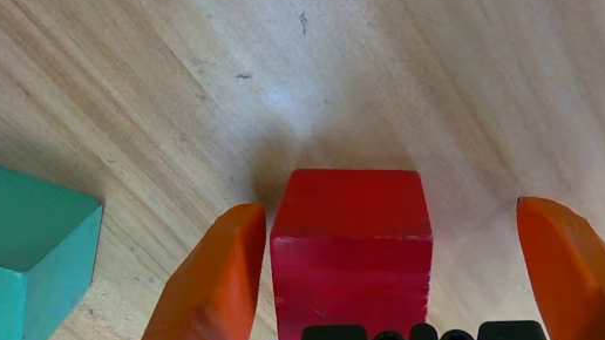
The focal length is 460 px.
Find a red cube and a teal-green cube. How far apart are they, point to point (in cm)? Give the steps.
Red cube: pixel (349, 246), depth ≈ 10.9 cm
Teal-green cube: pixel (35, 259), depth ≈ 12.3 cm
Difference in the image plane ≈ 8.5 cm
Depth difference = 12.3 − 10.9 = 1.4 cm
Total distance = √(difference in the image plane² + depth difference²) = √(8.5² + 1.4²) = 8.6 cm
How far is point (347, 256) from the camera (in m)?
0.110
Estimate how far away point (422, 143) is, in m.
0.143
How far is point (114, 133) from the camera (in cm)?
14.2
